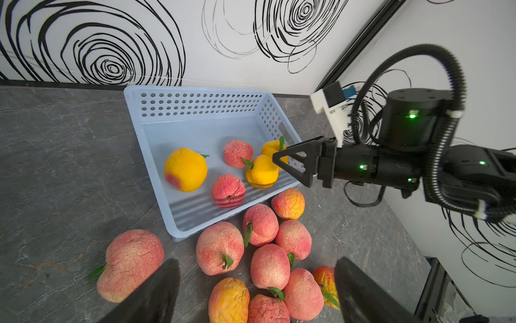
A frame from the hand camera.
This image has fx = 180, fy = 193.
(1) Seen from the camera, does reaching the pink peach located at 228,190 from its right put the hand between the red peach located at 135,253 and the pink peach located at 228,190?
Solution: No.
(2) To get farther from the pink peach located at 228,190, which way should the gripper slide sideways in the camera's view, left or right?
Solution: Right.
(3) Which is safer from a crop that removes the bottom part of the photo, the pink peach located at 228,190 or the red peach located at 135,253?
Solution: The pink peach.
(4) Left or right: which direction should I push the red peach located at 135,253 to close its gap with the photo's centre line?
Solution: Right.
